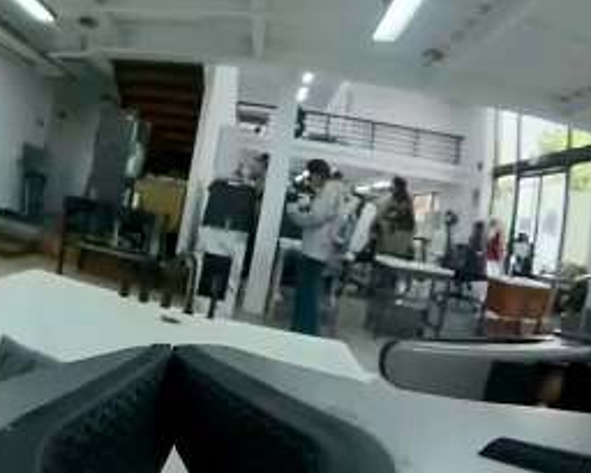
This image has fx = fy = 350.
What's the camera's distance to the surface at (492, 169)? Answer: 7.76m.
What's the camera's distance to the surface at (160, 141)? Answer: 4.95m.
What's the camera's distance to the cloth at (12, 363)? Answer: 0.69m.
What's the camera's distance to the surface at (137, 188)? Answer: 3.52m.
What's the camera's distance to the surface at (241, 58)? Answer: 3.47m.
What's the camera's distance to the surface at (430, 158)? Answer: 7.53m.
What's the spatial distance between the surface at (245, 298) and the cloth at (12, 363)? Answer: My estimate is 2.97m.
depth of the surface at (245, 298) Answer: Somewhere near 3.64m.
